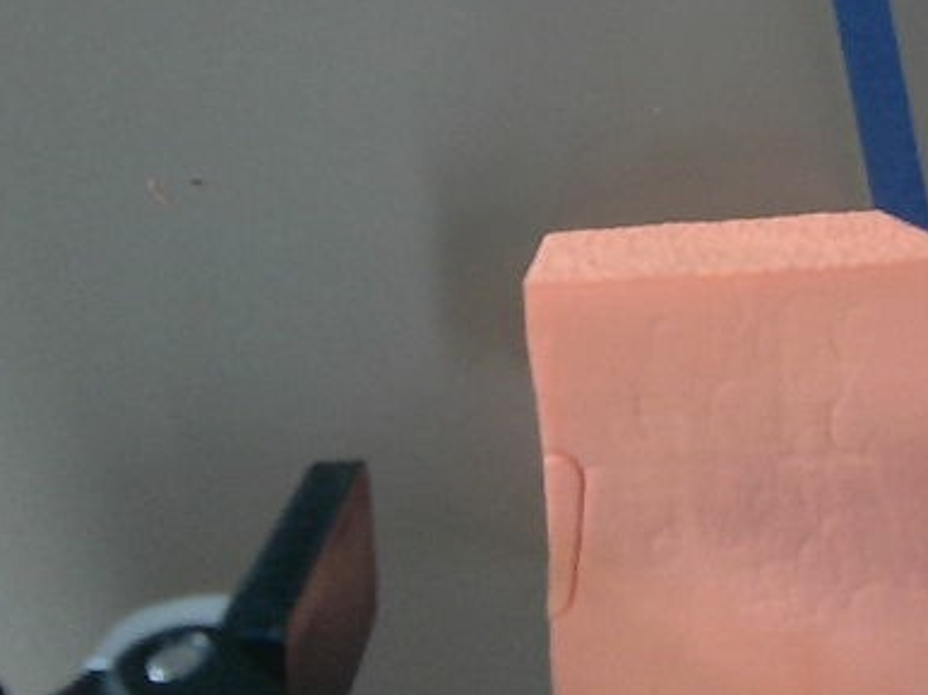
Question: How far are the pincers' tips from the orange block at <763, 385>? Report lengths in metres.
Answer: 0.025

